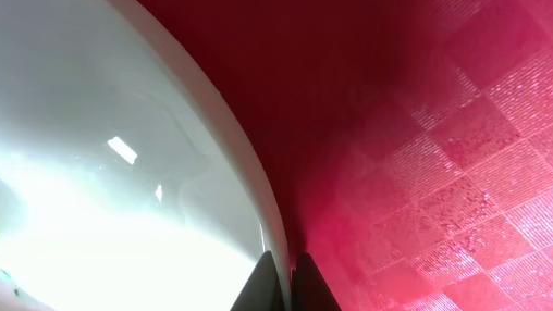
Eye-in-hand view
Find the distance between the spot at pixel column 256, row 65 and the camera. The depth is 7.4 cm.
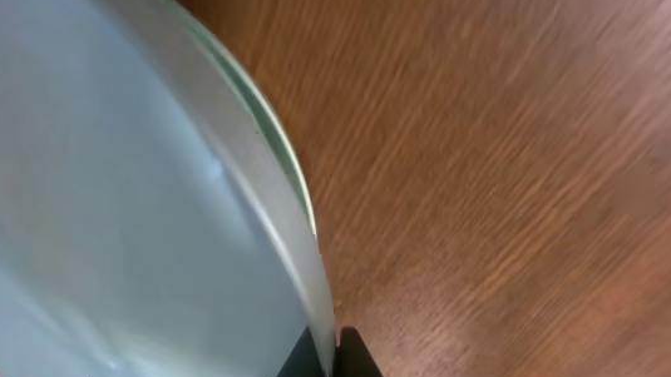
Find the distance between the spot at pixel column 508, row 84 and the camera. The depth is 12.0 cm.
